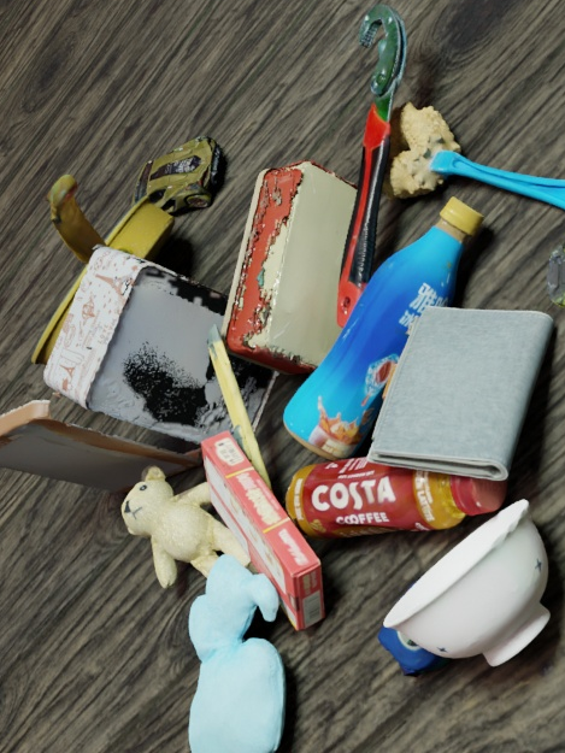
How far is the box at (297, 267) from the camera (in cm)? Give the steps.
Edges: (308, 161), (275, 370)
Actual size ≈ 17.6 cm
Size in pixels = √((308 − 275)² + (370 − 161)²) = 212 px
Focal length ≈ 1110 px
Distance = focal length × actual size ÷ size in pixels = 1110 × 17.6 ÷ 212 = 92.2 cm
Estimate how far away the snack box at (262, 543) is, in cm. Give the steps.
Edges: (201, 444), (323, 618)
Actual size ≈ 16.4 cm
Size in pixels = √((323 − 201)² + (618 − 444)²) = 213 px
Distance = focal length × actual size ÷ size in pixels = 1110 × 16.4 ÷ 213 = 85.5 cm
